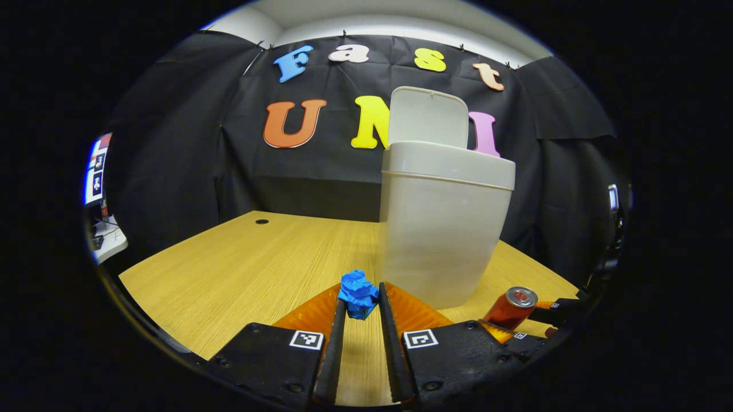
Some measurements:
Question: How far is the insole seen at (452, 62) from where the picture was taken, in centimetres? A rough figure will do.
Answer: not in this picture

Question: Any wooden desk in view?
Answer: yep

